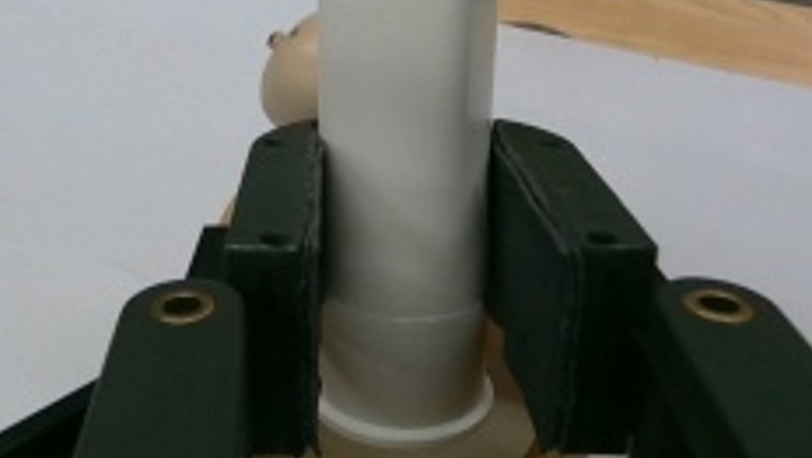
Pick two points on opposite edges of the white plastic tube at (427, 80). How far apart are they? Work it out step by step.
True size: about 1.9 cm
Edge pixels: (320, 80), (491, 80)
Size in the image = 491 - 320 = 171 px
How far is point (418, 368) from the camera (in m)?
0.087
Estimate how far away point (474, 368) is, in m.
0.089
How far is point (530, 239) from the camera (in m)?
0.076
